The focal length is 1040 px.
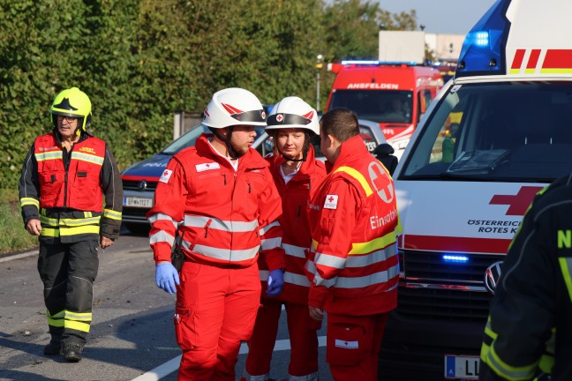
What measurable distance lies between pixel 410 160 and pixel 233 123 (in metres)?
1.60

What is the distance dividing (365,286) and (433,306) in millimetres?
635

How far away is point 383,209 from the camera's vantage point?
5.16 m

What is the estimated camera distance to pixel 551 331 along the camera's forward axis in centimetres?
250

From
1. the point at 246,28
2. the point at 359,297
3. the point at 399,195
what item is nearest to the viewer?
the point at 359,297

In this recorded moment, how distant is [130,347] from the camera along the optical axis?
7633 millimetres

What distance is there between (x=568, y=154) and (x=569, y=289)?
4.13 meters

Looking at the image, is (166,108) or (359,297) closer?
(359,297)

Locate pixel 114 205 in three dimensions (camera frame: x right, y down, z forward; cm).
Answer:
(-124, 11, 748)

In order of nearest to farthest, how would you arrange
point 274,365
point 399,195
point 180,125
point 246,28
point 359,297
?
point 359,297, point 399,195, point 274,365, point 180,125, point 246,28

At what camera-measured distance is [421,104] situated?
21.8 metres

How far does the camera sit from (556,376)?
252 centimetres

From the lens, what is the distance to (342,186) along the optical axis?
5039mm

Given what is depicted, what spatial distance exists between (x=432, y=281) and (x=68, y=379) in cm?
258

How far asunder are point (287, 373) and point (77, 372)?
4.59ft

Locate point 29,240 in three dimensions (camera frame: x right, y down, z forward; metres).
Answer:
(-3.25, 0.63, 13.11)

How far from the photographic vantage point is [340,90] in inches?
850

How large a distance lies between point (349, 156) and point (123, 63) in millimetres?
14711

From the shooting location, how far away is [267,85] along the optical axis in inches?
1216

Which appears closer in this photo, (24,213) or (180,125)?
(24,213)

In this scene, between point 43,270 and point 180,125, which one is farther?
point 180,125

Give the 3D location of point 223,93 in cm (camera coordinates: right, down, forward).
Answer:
(-33, -52, 555)

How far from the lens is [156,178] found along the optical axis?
14.3 m
